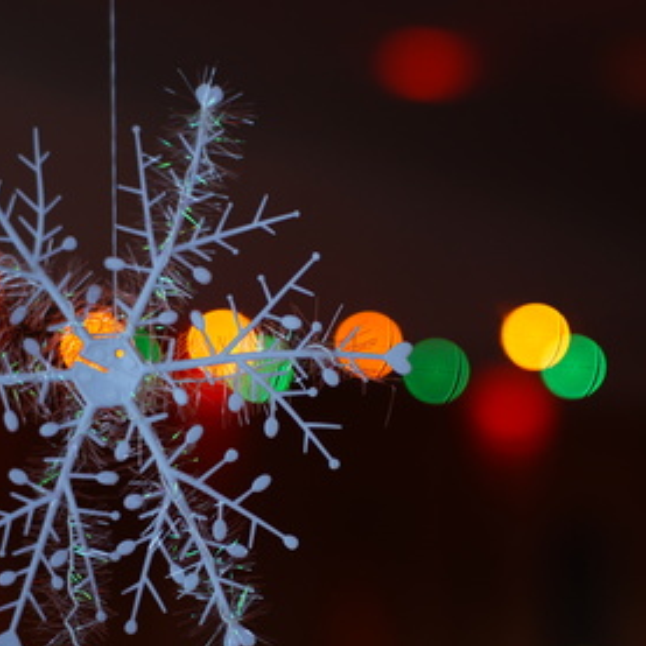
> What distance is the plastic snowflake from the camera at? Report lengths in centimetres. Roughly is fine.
approx. 44 centimeters
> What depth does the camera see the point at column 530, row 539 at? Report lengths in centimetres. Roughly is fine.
approx. 60 centimeters
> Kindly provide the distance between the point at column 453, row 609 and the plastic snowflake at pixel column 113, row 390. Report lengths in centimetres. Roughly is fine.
approx. 18 centimeters
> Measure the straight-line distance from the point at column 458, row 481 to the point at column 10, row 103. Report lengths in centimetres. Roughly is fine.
approx. 15 centimeters
